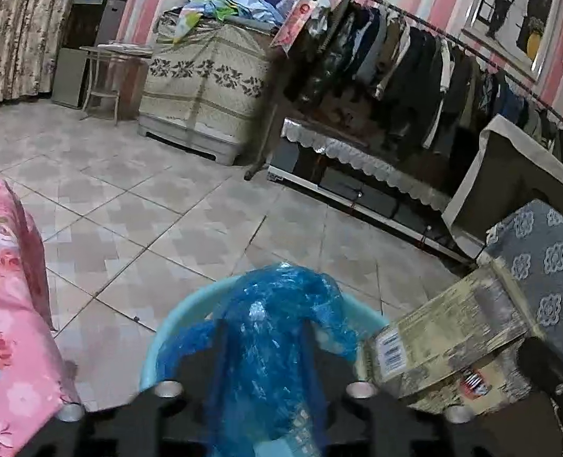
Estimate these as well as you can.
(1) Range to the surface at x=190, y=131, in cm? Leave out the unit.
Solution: 191
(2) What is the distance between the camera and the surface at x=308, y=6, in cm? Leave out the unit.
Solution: 149
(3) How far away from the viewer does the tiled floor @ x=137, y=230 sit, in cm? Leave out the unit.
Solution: 110
